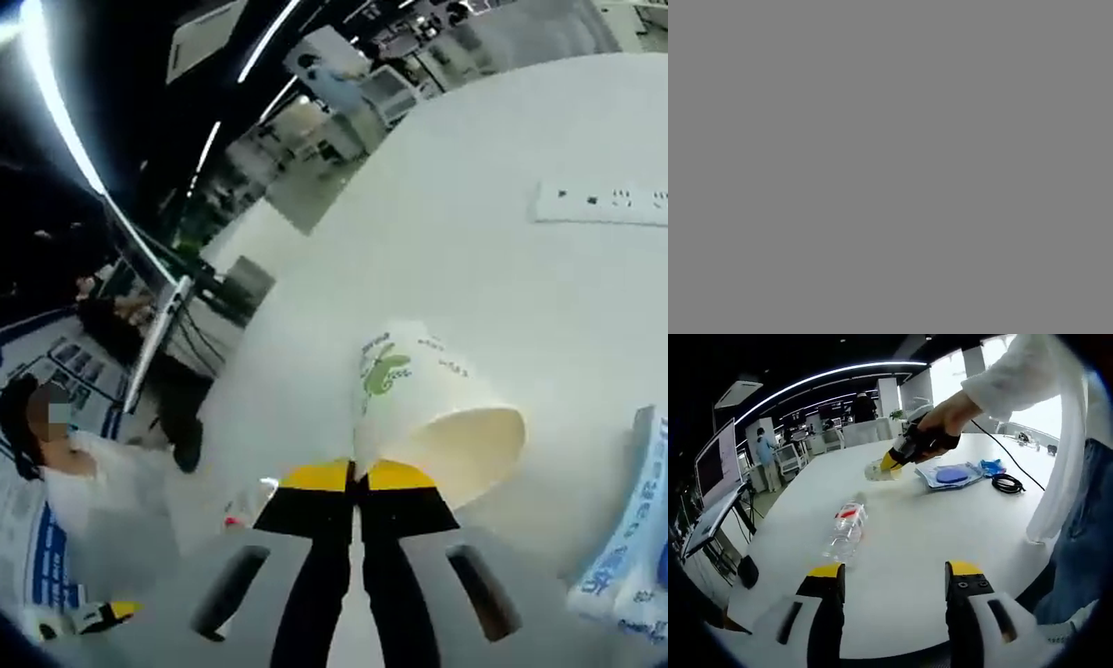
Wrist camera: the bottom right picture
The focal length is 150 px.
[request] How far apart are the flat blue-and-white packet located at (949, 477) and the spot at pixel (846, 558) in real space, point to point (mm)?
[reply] about 356 millimeters
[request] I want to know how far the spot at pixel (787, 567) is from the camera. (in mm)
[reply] about 214 millimeters
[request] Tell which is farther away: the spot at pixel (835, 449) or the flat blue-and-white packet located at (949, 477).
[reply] the spot at pixel (835, 449)
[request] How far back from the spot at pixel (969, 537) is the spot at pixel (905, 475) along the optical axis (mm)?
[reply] about 251 millimeters
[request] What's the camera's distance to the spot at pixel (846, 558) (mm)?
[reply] about 219 millimeters
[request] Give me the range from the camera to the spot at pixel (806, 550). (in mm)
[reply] about 254 millimeters
